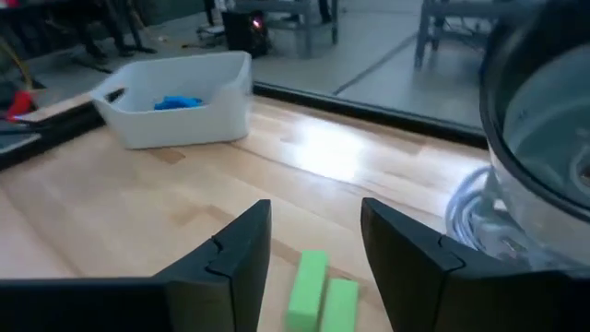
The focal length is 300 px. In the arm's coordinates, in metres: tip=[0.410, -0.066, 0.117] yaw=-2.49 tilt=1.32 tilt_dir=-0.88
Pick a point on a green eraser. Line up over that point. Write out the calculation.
Green eraser: at (308, 287)
Where the gripper would land: below the picture
Error right in the picture ≈ -0.016 m
Error up in the picture ≈ 0.044 m
Picture right, in the arm's axes = (cos(yaw), sin(yaw)) = (cos(-2.49), sin(-2.49)) = (-0.795, -0.606)
Picture up, in the arm's axes = (-sin(yaw), cos(yaw)) = (0.606, -0.795)
Move = error right × picture right + error up × picture up = -0.016 × (-0.795, -0.606) + 0.044 × (0.606, -0.795) = (0.039, -0.025) m
Target = tip + move = (0.410, -0.066) + (0.039, -0.025) = (0.449, -0.091) m
Length of the move = √(0.039² + (-0.025)²) = 0.046 m
Lined up before the move (within 0.02 m)? 0.046 ≥ 0.02, so no
